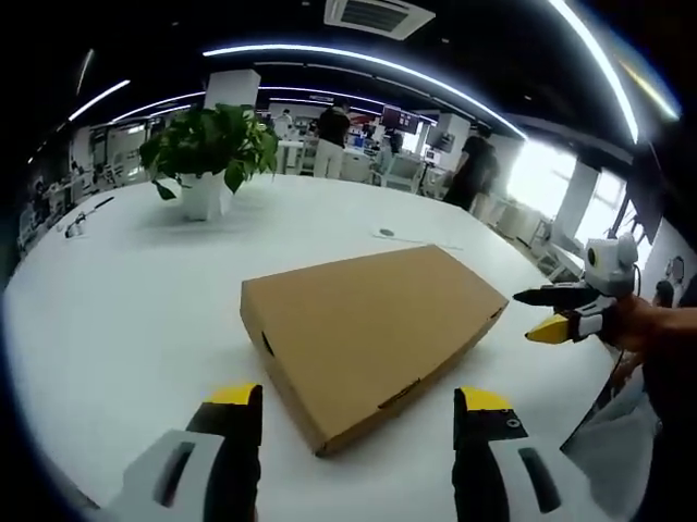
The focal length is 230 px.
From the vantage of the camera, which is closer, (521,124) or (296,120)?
(521,124)

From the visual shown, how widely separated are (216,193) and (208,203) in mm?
33

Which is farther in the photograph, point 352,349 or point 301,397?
point 352,349

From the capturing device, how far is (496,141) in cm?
402.6

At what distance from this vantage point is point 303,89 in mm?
4190

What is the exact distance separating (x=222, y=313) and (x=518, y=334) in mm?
512

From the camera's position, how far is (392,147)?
2.883 metres

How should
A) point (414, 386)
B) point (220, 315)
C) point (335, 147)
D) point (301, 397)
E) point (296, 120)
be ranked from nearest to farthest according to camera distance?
point (301, 397) → point (414, 386) → point (220, 315) → point (335, 147) → point (296, 120)

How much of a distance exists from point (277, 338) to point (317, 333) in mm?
31

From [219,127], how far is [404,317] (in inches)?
18.67

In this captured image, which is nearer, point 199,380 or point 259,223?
point 199,380

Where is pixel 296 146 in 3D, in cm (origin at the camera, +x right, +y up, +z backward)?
(-82.9, 180.9, -258.3)

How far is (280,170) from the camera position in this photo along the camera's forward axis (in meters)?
2.724

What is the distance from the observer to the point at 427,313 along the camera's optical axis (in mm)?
214

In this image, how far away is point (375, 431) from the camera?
194mm

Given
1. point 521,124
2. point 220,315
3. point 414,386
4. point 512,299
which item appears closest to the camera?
point 414,386

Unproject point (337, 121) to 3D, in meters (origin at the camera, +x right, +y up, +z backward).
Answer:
(-0.242, 1.764, -2.054)

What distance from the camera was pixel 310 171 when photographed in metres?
2.639

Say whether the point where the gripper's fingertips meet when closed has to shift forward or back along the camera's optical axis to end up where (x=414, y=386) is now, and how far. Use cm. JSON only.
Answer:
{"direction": "forward", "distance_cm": 2.7}

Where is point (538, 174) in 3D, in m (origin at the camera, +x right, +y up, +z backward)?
(3.675, 2.212, -3.233)

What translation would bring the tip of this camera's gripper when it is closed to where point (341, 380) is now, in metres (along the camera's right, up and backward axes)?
(-0.009, -0.015, -0.019)

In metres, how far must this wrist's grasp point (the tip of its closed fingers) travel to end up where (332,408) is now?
0.031

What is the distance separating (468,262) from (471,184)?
2.243m

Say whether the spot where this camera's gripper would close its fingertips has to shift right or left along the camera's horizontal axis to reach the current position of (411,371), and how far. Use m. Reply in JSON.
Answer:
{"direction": "right", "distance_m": 0.041}

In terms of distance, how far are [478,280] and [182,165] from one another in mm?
583

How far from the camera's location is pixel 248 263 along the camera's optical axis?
36.6 cm

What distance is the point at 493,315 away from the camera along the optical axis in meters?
0.241
